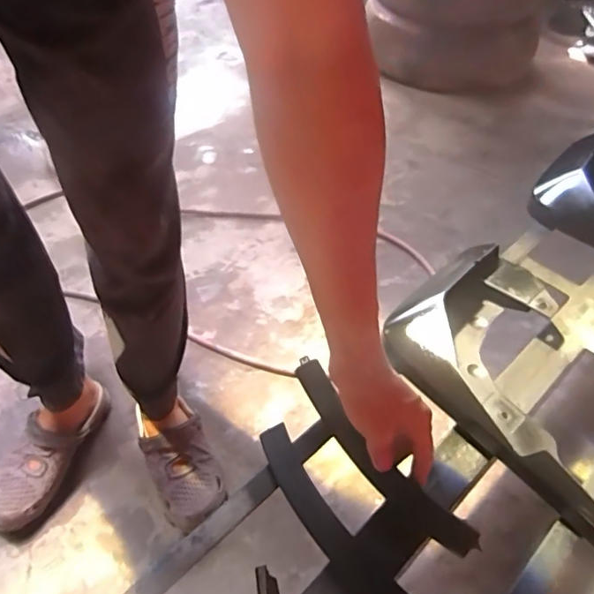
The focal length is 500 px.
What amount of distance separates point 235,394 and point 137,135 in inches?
22.94

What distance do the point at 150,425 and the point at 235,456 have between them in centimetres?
15.5

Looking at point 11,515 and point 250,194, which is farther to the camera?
point 250,194

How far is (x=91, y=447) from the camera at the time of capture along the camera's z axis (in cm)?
87.0

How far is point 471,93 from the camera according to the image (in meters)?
1.539

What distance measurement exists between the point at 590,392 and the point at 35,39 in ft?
3.158

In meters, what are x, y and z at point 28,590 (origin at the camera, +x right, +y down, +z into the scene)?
(-0.395, 0.433, 0.718)

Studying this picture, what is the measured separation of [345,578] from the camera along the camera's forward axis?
0.443 metres

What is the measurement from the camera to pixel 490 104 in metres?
1.550

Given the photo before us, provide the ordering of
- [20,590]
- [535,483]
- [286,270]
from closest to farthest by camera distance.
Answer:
[535,483]
[20,590]
[286,270]

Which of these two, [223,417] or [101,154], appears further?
[223,417]

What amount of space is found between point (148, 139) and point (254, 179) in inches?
35.84

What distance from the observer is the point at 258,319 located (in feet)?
3.568

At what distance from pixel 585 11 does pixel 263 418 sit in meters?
1.915

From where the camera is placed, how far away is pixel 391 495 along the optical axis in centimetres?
47.7

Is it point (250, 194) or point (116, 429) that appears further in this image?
point (250, 194)

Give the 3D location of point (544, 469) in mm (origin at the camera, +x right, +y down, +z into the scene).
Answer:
(237, 166, 469)

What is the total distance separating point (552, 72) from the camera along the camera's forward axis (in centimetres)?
185.7

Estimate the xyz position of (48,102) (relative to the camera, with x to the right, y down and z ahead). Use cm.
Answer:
(-24.0, -18.8, 49.4)

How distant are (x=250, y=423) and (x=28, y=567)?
15.84 inches

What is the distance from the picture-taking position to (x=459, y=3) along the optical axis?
1.505m

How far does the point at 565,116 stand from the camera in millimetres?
1594

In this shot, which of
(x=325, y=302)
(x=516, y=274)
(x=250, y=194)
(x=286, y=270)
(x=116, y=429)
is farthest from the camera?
(x=250, y=194)
